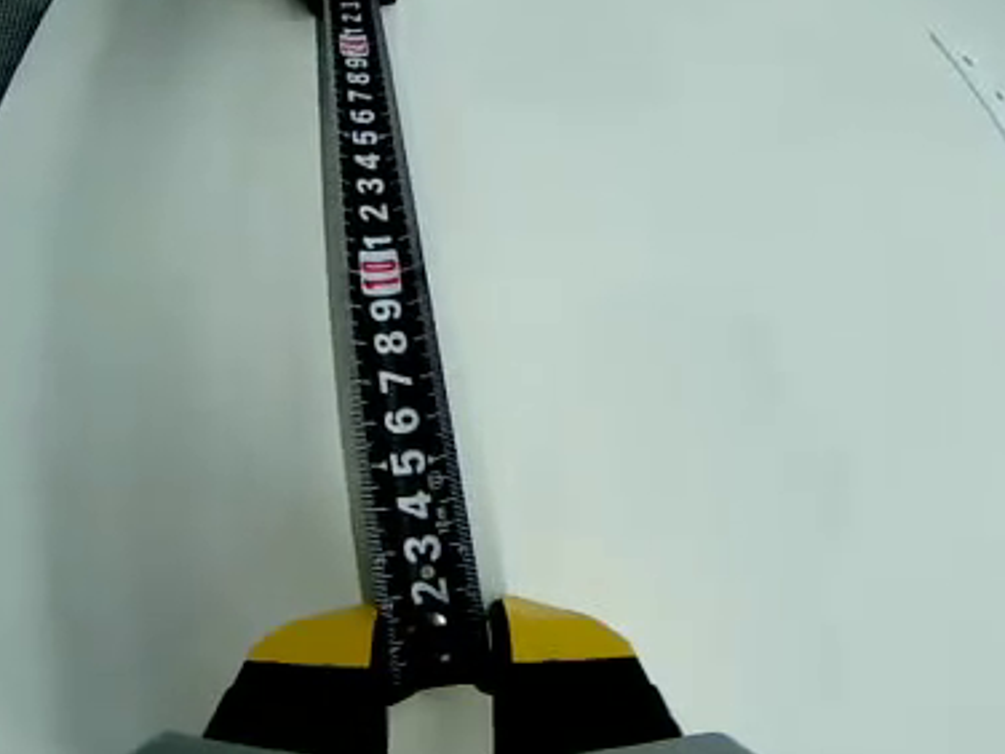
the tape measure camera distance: 12.7 cm
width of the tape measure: 2.4 cm
